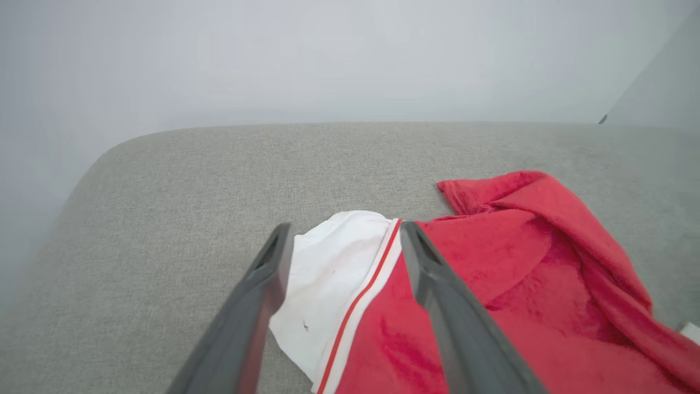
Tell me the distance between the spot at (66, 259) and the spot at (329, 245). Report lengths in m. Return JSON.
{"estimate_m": 0.25}

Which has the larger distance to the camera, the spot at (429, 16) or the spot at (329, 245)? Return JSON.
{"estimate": "spot at (429, 16)"}

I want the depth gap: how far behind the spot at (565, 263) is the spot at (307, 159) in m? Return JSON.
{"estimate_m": 0.11}

